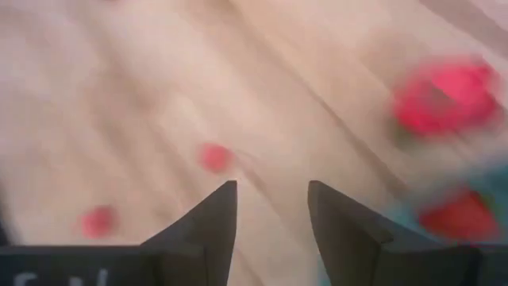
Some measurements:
fingertips—the strawberry at 461,219 distance? Give it in mm. Format: JSON
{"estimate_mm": 172}
sideways offset the small red cherry at 216,156 vs gripper
Give it in mm. Format: JSON Use signs: + is right.
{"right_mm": -44}
gripper pushed 82 mm where it points... still short of the small red cherry at 216,156? Format: JSON
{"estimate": true}
